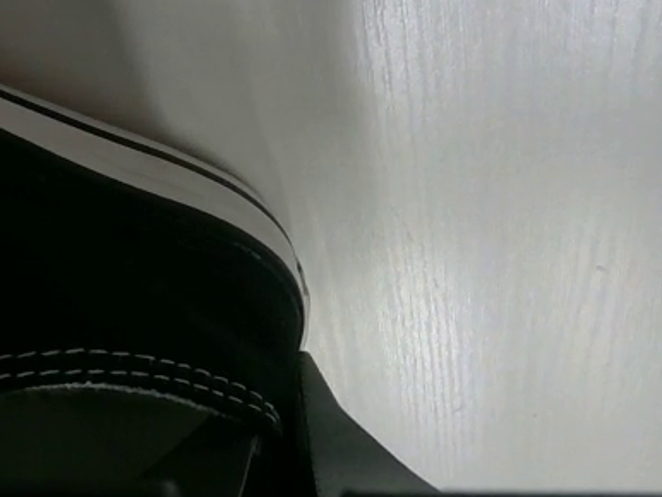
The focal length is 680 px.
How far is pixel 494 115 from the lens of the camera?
0.479ft

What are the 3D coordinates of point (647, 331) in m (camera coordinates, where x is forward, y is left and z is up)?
(0.195, -0.090, -0.024)

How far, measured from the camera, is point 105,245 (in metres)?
0.119

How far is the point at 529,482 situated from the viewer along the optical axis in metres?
0.245

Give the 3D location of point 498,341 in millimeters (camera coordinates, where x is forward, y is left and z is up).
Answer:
(193, -47, -27)

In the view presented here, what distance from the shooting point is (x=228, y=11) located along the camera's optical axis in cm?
12.8

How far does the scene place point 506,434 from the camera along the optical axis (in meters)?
0.224

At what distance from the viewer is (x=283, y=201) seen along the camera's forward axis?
0.513 ft

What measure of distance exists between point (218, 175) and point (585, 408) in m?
0.144

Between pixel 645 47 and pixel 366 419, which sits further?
pixel 366 419

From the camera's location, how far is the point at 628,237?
171 millimetres

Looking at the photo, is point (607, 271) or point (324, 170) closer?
point (324, 170)

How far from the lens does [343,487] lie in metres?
0.073

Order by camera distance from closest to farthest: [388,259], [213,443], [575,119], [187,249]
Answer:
[213,443], [187,249], [575,119], [388,259]

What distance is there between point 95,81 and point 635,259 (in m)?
0.137

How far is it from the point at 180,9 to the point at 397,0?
0.041 meters

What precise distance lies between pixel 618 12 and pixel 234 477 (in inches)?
4.47

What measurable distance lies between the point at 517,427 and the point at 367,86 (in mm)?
134

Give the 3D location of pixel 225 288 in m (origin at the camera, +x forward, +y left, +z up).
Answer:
(0.124, 0.020, -0.008)

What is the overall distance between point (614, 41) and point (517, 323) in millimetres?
80

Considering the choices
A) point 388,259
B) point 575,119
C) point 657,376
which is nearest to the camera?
point 575,119

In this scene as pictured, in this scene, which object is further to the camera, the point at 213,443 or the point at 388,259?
the point at 388,259

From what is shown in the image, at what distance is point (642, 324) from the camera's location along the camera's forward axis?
192 mm
